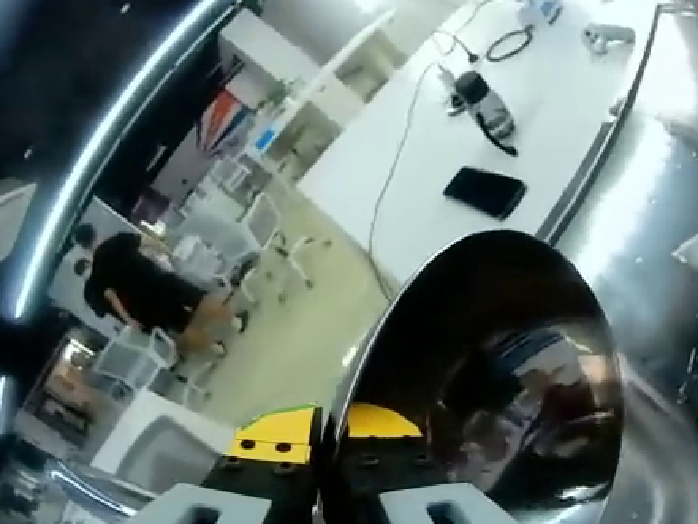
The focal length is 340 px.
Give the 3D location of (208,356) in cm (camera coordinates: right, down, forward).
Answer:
(-137.6, 95.2, 302.5)

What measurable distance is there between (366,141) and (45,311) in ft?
14.559

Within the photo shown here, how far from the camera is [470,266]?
0.158 m

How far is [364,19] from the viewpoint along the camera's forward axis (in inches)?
151.54

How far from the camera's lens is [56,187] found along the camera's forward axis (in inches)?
104.45

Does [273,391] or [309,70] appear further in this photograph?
[309,70]

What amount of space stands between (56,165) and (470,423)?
4.010 m

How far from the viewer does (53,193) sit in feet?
8.690

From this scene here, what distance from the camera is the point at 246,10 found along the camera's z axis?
432.9 cm

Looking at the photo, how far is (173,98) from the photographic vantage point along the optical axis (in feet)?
14.405

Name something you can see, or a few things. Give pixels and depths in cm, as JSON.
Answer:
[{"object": "phone", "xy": [485, 190], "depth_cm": 52.6}, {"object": "shiny steel bowl", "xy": [505, 385], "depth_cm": 18.7}, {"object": "white table", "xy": [470, 133], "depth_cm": 65.9}]

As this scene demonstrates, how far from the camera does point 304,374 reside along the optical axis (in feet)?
6.718

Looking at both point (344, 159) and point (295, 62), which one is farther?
point (295, 62)

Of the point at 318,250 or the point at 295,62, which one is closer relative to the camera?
the point at 318,250

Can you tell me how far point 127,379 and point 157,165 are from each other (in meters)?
3.619

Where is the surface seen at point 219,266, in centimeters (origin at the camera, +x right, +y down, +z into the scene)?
(-117.9, 4.4, 290.4)

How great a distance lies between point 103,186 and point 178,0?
114.21 inches

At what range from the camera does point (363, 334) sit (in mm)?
1882
